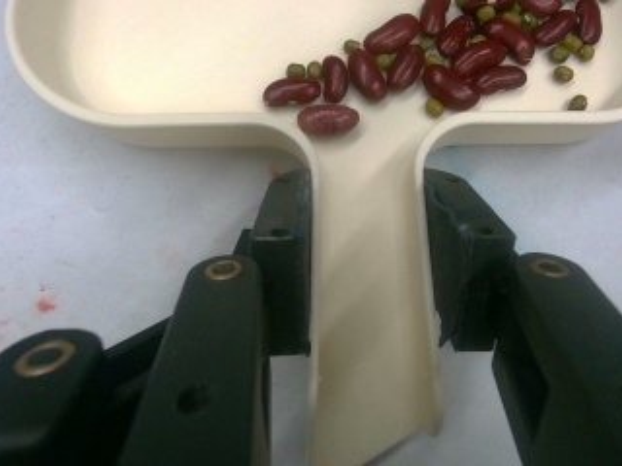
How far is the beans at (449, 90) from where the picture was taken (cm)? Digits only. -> 10.5
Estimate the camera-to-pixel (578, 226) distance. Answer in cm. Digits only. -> 11.1
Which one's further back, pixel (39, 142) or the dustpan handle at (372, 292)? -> pixel (39, 142)
